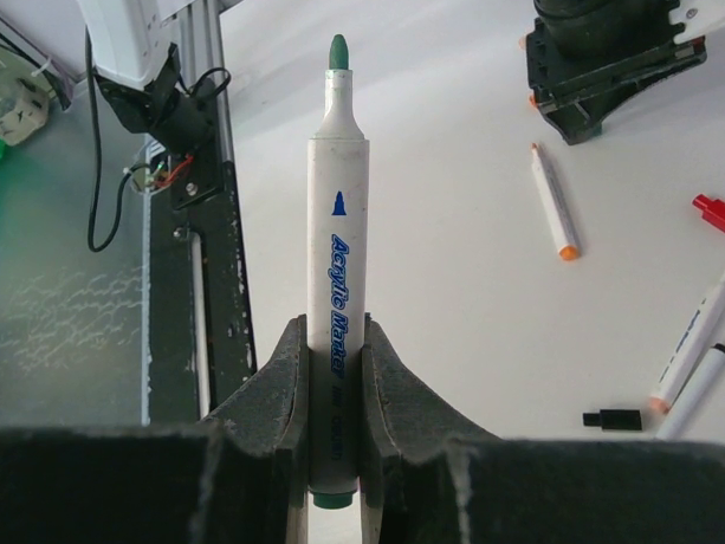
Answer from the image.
### For this image, determine the depth of pixel [319, 440]. (Unit: inches) Leave out the unit.
4.5

### Tell me the distance between pixel [257, 243] and pixel [454, 246]. (Unit: inches) Leave out the unit.
8.2

### Next: depth of pixel [387, 160] minus depth of pixel [454, 246]. (Unit: inches) Leave out the unit.
2.7

### Order pixel [497, 492] and pixel [709, 14] by distance to the camera: which is closest?
pixel [497, 492]

### Could you estimate how far pixel [186, 313] is from the camera? (Unit: inches) Leave out the unit.
20.3

